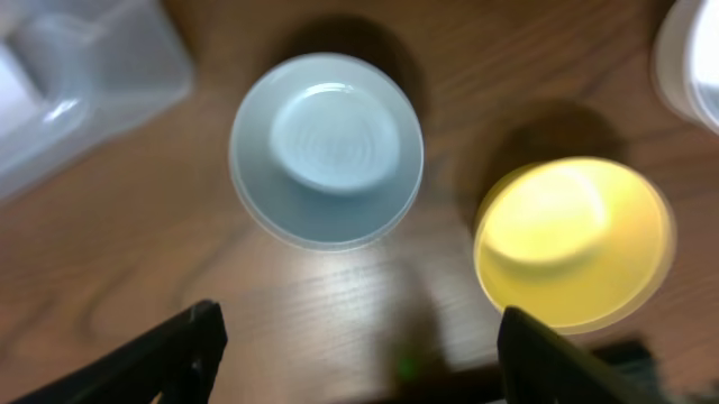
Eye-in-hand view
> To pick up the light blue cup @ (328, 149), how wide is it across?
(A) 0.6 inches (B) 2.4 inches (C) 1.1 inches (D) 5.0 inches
D
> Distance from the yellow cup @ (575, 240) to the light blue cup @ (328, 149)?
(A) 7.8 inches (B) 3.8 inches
A
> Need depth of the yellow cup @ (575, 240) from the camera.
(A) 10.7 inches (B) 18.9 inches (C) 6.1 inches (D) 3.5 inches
A
